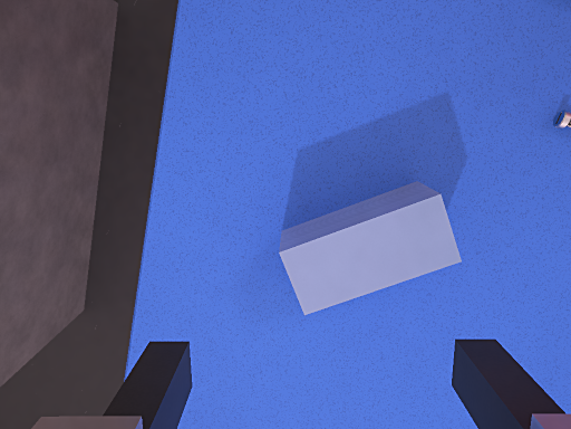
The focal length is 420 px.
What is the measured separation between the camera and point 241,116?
0.285 meters

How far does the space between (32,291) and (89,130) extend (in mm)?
365

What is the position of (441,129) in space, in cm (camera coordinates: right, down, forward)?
(10.5, -5.8, 28.4)

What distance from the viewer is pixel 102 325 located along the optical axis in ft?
3.741

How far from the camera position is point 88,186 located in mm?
1000

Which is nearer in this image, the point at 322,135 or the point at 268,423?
the point at 322,135

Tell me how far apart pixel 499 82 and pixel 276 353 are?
250mm

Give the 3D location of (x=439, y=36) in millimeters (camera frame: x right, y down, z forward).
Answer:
(100, -115, 271)

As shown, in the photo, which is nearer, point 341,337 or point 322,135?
point 322,135

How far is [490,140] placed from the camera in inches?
11.21

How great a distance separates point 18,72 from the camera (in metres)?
0.669

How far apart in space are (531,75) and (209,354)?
30.3 cm

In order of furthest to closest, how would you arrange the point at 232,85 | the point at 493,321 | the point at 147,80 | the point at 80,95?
the point at 147,80 → the point at 80,95 → the point at 493,321 → the point at 232,85

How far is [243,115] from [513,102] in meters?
0.180

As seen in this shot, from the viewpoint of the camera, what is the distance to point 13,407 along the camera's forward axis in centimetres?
120.8

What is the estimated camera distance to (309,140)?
288 mm

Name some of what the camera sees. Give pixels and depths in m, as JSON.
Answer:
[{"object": "block", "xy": [368, 246], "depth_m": 0.254}]

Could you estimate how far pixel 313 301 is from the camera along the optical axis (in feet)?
0.862
